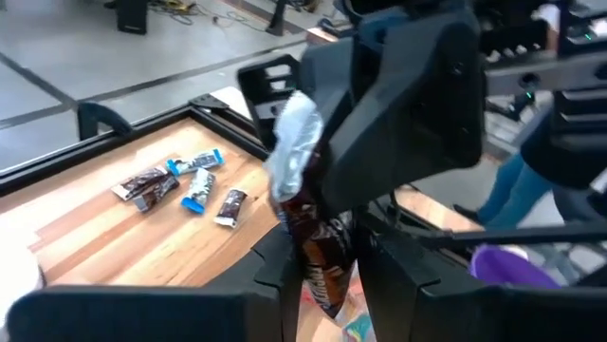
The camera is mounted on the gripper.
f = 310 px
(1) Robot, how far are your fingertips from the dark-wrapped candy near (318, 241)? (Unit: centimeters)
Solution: Roughly 2.4 centimeters.
